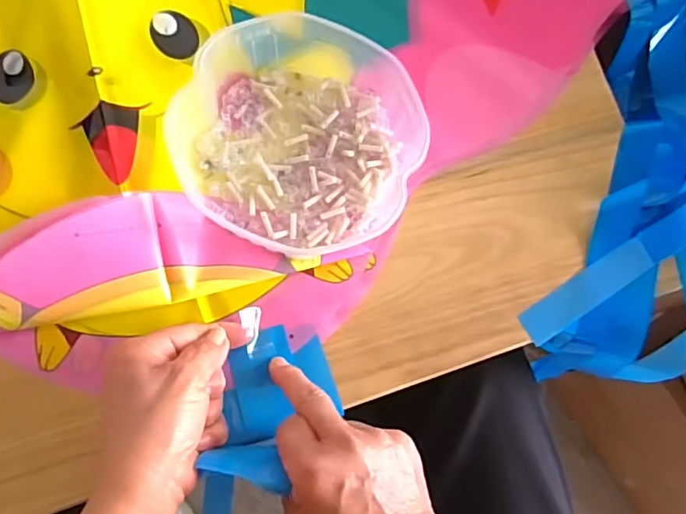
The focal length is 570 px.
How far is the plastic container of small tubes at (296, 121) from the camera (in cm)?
37.8
